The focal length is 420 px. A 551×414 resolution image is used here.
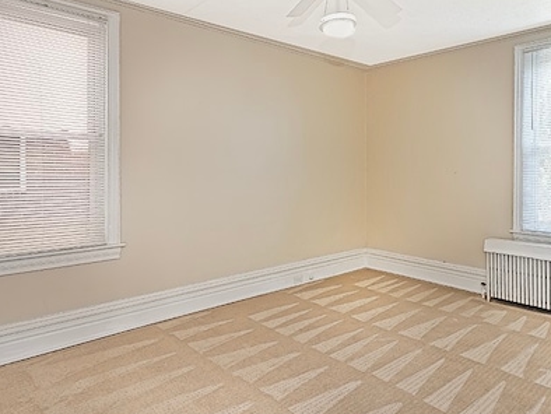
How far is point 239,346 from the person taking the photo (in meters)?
3.25

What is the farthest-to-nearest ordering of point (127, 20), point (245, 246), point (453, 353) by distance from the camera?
1. point (245, 246)
2. point (127, 20)
3. point (453, 353)

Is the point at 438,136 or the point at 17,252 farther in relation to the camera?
the point at 438,136

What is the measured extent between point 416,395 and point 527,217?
241 centimetres

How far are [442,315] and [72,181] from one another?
3231 millimetres

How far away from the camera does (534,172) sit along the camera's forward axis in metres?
3.81

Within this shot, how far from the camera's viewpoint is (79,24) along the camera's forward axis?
3280mm

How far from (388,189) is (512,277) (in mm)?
1805

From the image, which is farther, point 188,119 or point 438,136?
point 438,136

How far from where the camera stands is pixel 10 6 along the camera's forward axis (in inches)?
119

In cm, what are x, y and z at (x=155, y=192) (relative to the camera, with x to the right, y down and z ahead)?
(-100, -13, 374)

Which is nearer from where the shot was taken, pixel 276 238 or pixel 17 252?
pixel 17 252

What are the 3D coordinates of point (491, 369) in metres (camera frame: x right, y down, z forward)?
(1.42, 1.07, 2.69)

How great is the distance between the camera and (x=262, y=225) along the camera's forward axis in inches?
176

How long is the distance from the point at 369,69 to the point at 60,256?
4.02 m

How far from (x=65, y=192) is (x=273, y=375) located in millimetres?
2008

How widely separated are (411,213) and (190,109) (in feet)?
9.09

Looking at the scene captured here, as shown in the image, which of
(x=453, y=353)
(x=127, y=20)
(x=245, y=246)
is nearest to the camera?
(x=453, y=353)

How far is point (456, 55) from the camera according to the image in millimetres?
4338

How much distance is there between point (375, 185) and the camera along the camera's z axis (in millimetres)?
5348

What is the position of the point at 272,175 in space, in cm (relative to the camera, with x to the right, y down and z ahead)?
(-2, -34, 454)

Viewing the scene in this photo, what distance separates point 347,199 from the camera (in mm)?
5285

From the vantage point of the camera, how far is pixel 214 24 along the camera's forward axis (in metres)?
3.90
